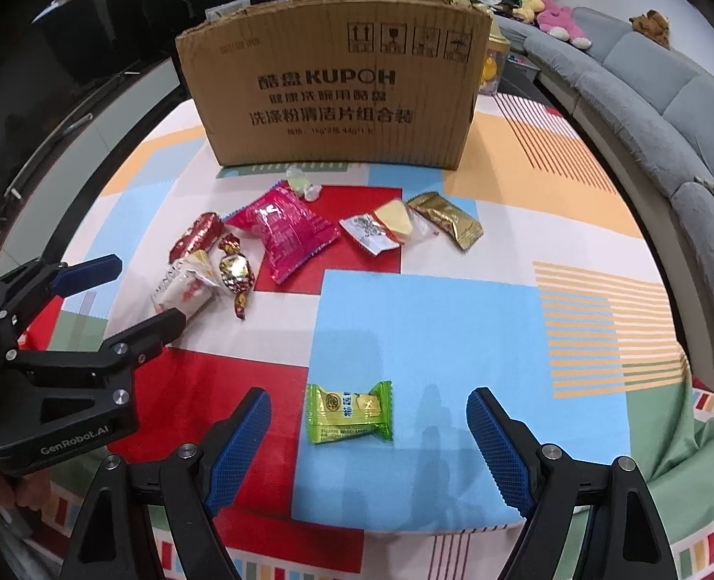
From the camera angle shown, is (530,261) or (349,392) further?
(530,261)

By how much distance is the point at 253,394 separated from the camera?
0.350 feet

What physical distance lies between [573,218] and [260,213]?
269 millimetres

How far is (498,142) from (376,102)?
0.17m

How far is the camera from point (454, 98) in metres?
0.18

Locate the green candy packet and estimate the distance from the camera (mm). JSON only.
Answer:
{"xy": [348, 413], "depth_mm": 138}

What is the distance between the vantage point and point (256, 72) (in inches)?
6.65

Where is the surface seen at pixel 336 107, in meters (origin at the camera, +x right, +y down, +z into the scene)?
(-0.017, -0.143, 0.199)

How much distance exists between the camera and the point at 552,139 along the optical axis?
29.5 centimetres

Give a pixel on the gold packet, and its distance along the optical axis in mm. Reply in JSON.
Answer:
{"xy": [447, 220], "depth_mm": 202}

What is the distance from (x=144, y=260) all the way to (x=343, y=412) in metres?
0.22

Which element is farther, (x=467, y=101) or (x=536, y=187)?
(x=536, y=187)

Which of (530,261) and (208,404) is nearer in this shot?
(208,404)

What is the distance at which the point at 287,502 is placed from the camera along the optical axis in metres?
0.12

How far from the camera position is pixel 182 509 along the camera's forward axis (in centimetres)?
4.7

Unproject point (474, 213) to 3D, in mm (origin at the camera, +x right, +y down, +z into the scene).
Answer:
(93, -62, 218)

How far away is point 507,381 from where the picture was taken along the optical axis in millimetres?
153

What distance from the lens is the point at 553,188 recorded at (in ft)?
0.78
